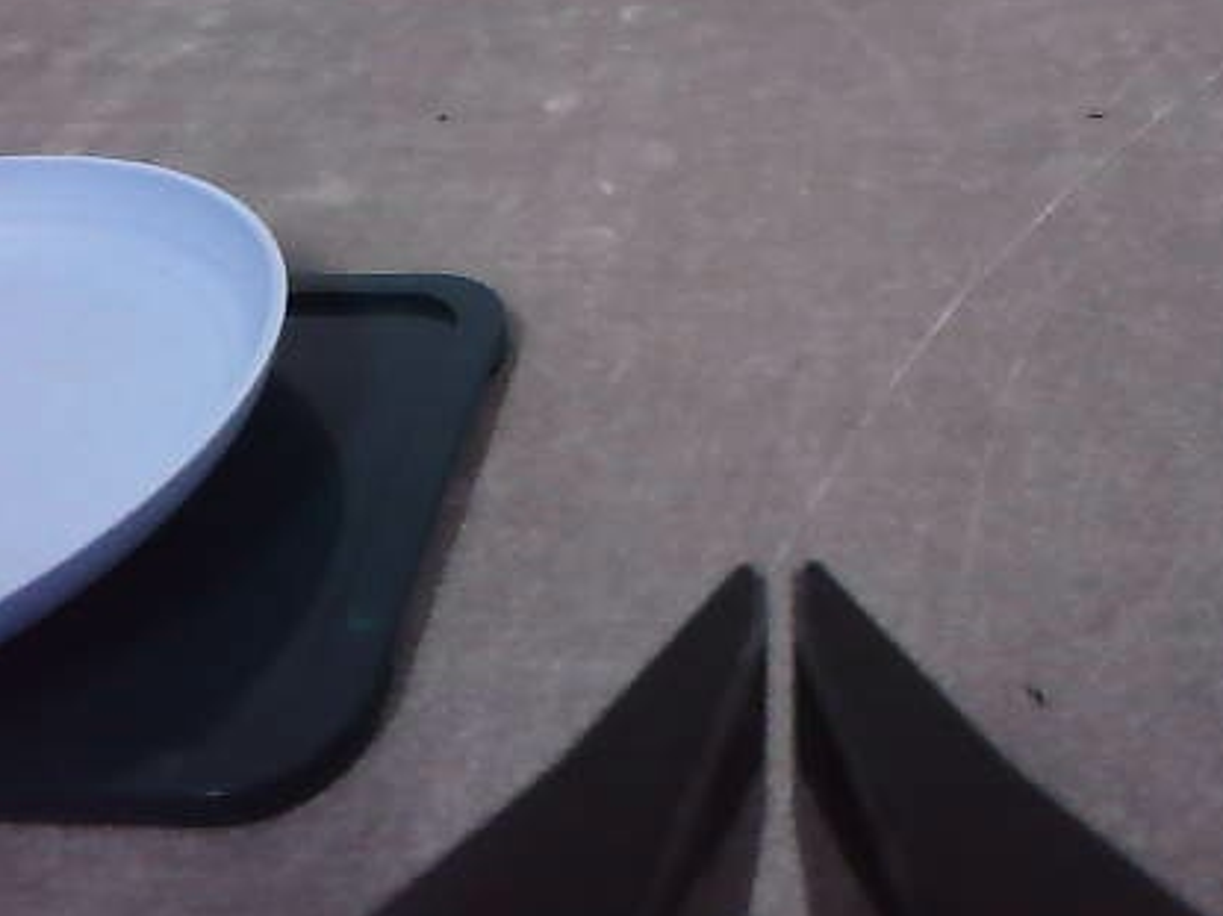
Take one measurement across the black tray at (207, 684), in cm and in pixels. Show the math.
Actual size ≈ 14.3 cm
Edges: (5, 817), (503, 352)
Apparent size = √((503 - 5)² + (817 - 352)²) = 681 px
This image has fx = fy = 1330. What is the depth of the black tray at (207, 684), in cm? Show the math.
Depth = focal length × actual size / apparent size = 1330 × 14.3 / 681 = 27.9 cm
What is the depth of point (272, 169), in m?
0.433
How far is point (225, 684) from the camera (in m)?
0.254
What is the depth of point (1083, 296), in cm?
37.0
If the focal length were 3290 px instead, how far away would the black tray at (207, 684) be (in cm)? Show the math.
Depth = focal length × actual size / apparent size = 3290 × 14.3 / 681 = 69.1 cm
